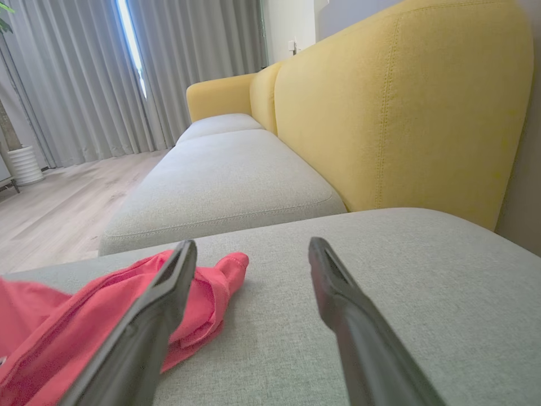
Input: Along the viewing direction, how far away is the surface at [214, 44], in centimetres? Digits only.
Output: 321.3
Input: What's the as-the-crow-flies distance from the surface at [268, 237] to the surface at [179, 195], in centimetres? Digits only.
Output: 33.1
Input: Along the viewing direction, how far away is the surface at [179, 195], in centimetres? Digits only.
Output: 63.9
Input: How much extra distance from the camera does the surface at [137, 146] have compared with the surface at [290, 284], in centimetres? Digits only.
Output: 316.7
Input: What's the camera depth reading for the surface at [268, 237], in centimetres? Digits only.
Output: 39.2
